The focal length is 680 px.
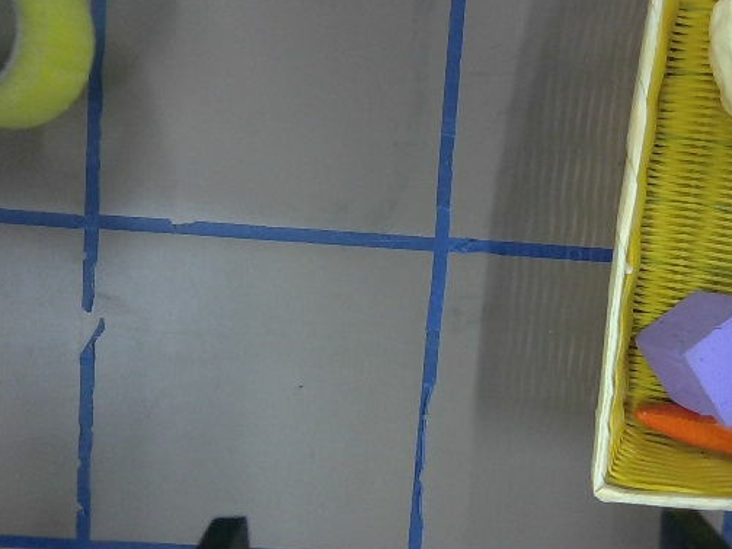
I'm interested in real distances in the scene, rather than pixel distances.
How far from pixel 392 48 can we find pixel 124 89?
18.4 centimetres

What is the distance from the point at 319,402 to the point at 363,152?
181 mm

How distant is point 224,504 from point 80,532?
0.351 feet

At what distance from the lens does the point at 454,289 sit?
479 millimetres

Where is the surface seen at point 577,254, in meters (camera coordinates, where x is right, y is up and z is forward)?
(0.151, 0.015, 0.476)

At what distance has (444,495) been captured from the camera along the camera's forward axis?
0.492 metres

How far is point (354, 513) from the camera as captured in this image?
494mm

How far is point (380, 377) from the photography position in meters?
0.485

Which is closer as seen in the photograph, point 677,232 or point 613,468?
point 613,468

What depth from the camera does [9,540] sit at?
50.1cm

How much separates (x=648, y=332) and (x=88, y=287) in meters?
0.390

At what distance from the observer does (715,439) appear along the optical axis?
1.472 ft

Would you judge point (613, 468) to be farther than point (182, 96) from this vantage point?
No

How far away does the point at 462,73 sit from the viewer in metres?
0.465

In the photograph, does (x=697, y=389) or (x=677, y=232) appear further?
(x=677, y=232)

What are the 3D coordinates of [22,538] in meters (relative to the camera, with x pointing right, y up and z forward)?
(-0.250, -0.192, 0.500)

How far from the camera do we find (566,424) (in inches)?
19.16

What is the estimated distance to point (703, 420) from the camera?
1.464 ft

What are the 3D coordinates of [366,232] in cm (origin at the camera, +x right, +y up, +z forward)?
(0.0, 3.0, 47.6)

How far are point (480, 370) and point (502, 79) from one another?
20.5 cm

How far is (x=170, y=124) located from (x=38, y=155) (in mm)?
93
